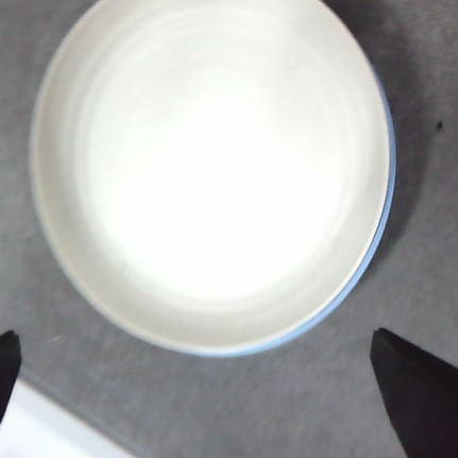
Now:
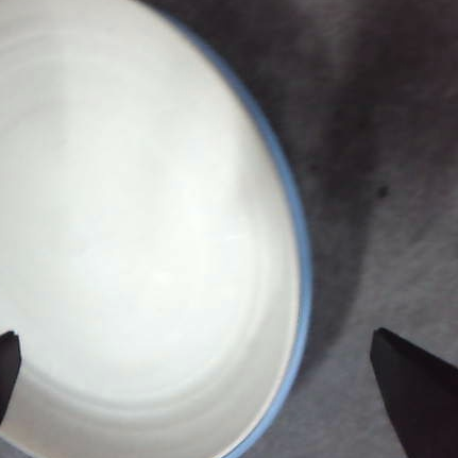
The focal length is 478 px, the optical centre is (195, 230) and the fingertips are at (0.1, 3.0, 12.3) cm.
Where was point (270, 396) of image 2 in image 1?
[347, 279]
